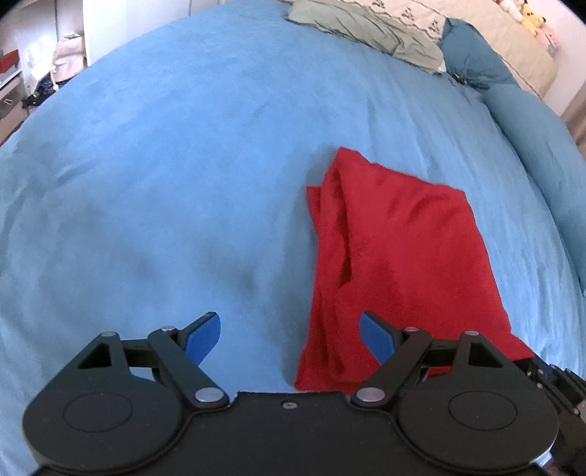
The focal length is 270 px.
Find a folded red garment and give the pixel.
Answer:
[399, 256]

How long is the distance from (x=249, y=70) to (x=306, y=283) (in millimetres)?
414

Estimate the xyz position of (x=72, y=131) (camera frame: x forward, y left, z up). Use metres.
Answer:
(0.249, 0.294, 0.167)

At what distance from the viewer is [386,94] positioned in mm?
511

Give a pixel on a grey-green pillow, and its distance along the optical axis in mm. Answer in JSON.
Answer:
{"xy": [366, 29], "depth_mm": 705}

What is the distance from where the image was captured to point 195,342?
0.107 m

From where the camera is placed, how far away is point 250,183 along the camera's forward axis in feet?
0.913

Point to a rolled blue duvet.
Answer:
[538, 154]

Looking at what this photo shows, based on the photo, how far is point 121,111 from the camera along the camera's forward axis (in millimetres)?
285

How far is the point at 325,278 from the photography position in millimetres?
226

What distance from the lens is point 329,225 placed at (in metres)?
0.255

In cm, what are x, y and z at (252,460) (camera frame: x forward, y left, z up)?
(4.1, 0.7, -3.9)

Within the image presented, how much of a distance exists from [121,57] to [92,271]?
1.566ft

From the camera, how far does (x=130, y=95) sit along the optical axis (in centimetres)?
30.6

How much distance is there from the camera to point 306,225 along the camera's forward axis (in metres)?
0.270

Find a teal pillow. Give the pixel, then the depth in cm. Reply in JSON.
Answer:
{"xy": [472, 59], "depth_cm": 79.6}

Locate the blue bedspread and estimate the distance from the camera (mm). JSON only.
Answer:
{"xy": [182, 164], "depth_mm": 268}

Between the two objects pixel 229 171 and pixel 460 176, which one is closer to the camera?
pixel 229 171

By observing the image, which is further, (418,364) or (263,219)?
(263,219)

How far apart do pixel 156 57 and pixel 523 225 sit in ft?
2.634

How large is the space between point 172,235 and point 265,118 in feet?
0.728

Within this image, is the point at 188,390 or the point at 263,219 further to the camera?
the point at 263,219
